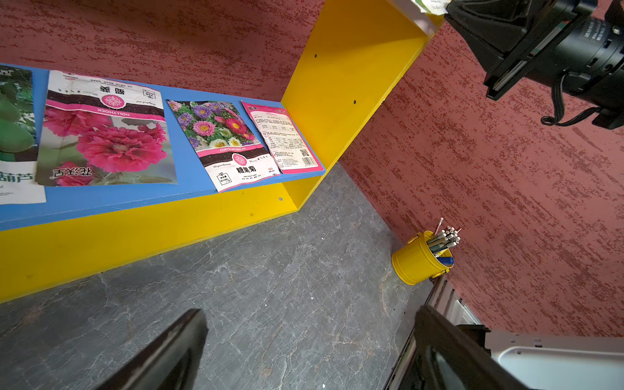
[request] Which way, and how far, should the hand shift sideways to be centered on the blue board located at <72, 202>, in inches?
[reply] 9 inches to the left
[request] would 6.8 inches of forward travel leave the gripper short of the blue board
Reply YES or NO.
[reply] NO
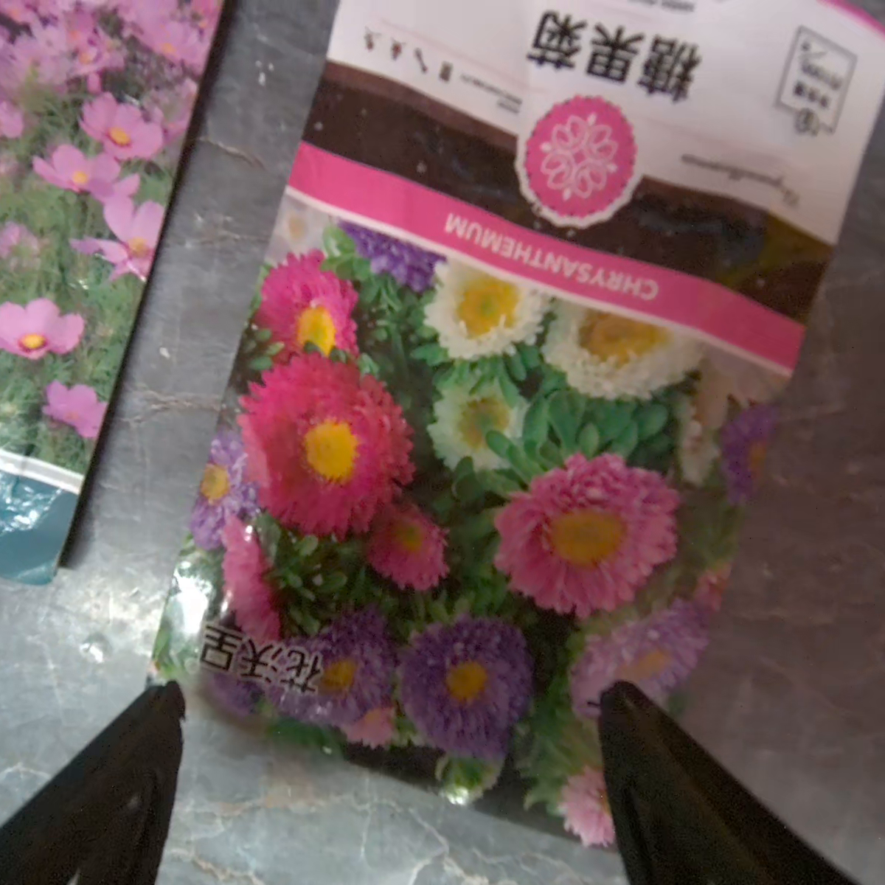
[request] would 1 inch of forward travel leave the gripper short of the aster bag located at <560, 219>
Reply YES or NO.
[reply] YES
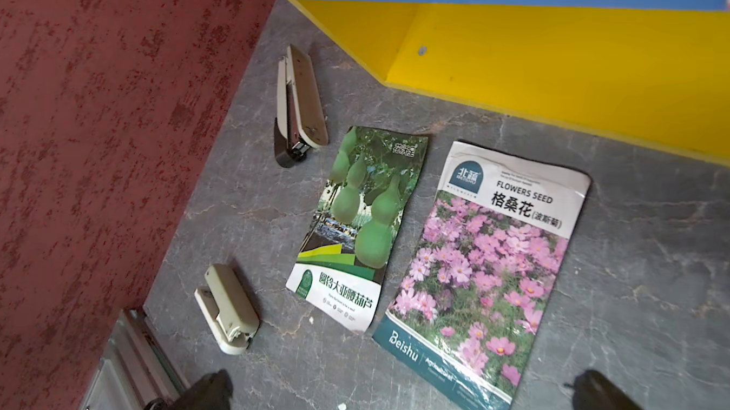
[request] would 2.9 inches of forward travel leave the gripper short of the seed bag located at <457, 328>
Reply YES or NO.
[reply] YES
